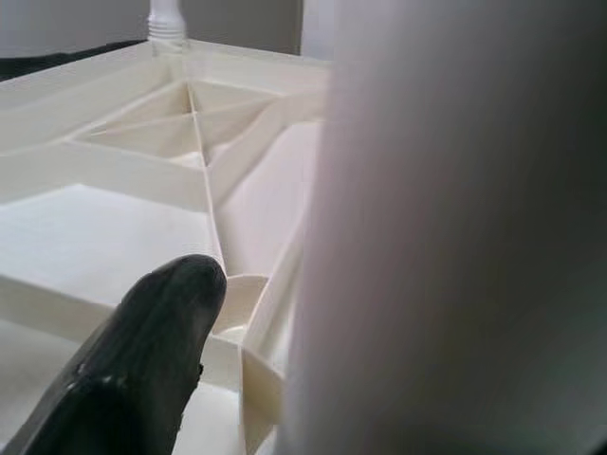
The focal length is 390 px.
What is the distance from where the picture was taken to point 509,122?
73mm

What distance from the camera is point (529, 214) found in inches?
2.88

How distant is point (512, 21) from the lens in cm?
7.4

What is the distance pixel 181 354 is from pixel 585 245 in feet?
0.254

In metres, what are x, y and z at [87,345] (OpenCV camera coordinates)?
(-0.035, 0.020, 0.063)

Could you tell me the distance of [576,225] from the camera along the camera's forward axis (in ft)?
0.234

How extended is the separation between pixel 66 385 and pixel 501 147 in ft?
0.279

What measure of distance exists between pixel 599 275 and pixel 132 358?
86mm

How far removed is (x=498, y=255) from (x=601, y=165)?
0.023 m

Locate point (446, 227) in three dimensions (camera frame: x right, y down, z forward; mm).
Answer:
(30, 1, 81)

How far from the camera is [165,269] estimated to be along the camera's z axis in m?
0.085

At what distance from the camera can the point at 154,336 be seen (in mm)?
65

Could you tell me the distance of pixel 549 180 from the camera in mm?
71

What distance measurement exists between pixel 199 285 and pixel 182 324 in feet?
0.040

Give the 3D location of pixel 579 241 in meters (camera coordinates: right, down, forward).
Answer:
(0.052, 0.004, 0.072)

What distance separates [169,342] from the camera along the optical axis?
6.7 cm

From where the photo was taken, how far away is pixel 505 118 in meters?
0.073

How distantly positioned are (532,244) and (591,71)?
0.032m
